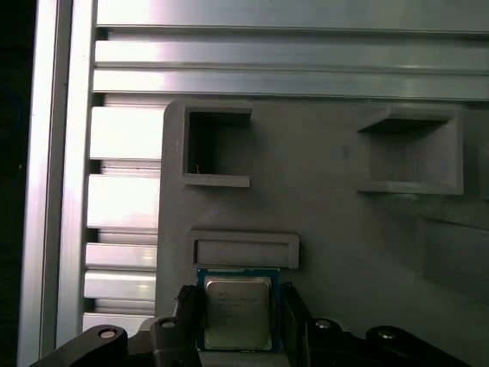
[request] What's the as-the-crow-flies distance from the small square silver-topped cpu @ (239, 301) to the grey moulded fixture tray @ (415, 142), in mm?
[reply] 120 mm
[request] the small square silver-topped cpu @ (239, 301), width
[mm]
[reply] 27 mm
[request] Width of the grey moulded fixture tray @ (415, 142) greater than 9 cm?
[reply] nope
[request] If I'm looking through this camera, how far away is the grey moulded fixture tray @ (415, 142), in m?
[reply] 0.18 m
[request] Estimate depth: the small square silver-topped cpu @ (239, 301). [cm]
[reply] 14 cm
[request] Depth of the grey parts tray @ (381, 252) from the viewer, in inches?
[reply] 7 in
